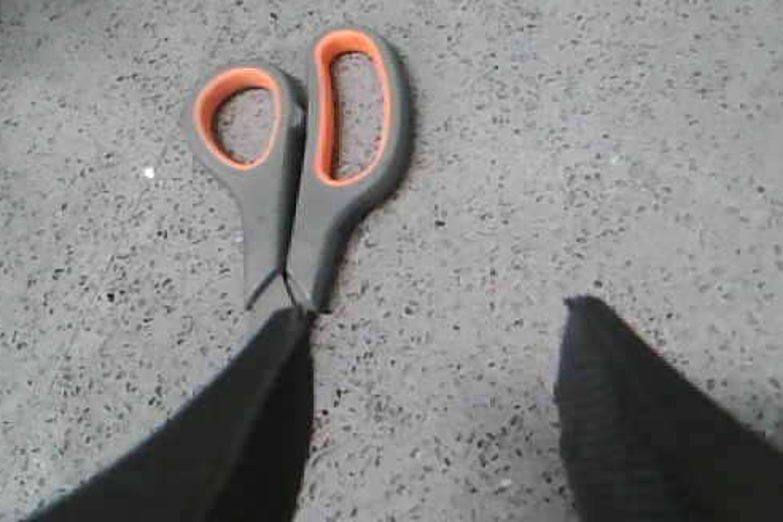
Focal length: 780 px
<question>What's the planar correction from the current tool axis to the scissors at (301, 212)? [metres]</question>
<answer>0.043 to the left, 0.034 down</answer>
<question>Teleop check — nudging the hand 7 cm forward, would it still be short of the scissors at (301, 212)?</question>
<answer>yep</answer>
